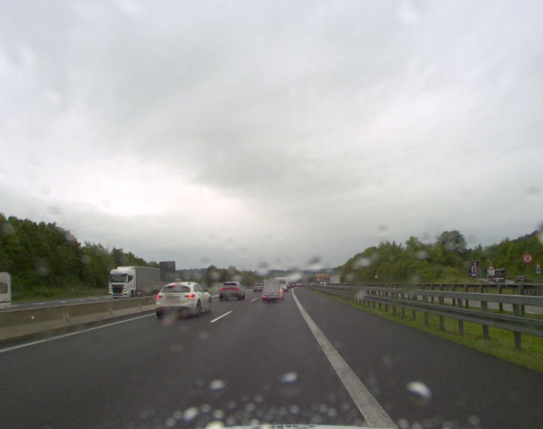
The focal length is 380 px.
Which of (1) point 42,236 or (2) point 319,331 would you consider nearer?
(2) point 319,331

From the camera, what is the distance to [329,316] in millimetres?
16076

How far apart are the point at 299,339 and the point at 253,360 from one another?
3.02 metres

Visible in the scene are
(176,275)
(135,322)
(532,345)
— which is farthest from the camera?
(176,275)

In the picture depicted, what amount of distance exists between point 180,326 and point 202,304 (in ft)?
16.1

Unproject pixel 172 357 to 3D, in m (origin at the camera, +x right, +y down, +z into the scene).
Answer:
(-2.07, 2.94, 7.62)

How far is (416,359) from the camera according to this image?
6905 mm

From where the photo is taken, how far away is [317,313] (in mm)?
17907

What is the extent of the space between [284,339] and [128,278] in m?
45.0

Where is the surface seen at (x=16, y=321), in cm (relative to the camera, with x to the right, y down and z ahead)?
(-750, 312, 1097)

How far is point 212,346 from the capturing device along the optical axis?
9.22 meters

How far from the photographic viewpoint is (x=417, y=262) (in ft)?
214

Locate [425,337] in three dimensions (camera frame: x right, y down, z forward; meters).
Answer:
(4.10, 3.21, 9.64)

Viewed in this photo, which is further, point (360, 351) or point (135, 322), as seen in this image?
point (135, 322)

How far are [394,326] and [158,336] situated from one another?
7.56 m

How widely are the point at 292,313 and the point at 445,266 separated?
4650 centimetres

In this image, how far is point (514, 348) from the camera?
796cm

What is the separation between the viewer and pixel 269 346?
869 cm

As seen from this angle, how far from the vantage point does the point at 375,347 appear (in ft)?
27.3

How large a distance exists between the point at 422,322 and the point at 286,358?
8311 millimetres

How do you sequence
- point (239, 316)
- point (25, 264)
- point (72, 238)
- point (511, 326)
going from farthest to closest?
point (72, 238) > point (25, 264) > point (239, 316) > point (511, 326)

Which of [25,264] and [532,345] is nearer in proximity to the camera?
[532,345]

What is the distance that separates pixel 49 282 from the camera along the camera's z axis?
201ft
